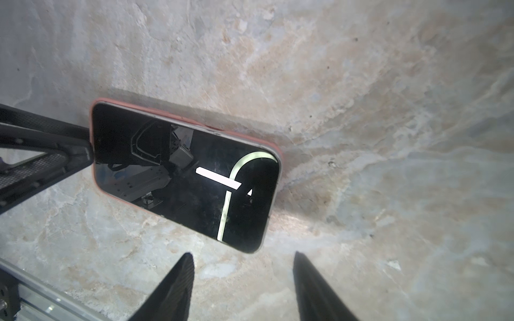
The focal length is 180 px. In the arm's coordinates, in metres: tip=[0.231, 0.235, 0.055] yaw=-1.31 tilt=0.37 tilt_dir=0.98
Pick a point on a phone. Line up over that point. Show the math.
Phone: at (195, 172)
Where the gripper would land: (252, 230)
Error right in the image ≈ -0.042 m
Error up in the image ≈ 0.036 m
Image right, in the arm's axes = (cos(yaw), sin(yaw)) = (cos(-1.31), sin(-1.31)) = (0.258, -0.966)
Image up, in the arm's axes = (-sin(yaw), cos(yaw)) = (0.966, 0.258)
Move = error right × image right + error up × image up = -0.042 × (0.258, -0.966) + 0.036 × (0.966, 0.258) = (0.024, 0.050) m
Target = tip + move = (0.231, 0.235) + (0.024, 0.050) = (0.255, 0.285) m
Distance to move = √(0.024² + 0.050²) = 0.055 m
Already lined up (within 0.02 m)? 0.055 ≥ 0.02, so no
